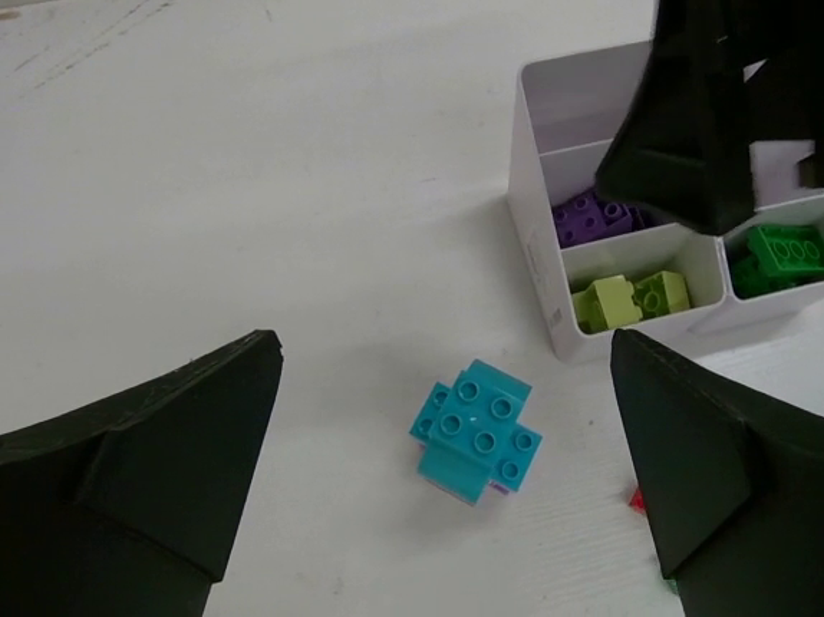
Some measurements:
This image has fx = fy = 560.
Operator: Hand placement for shoving the green lego seen at (662, 294) away from the gripper: right or left side of it, from the camera's view?
Robot: Left.
Operator: If a vertical line through the gripper splits the frame and I delete the piece lacking the green lego seen at (662, 294), is it the left or right piece that gets deleted?
Robot: Left.
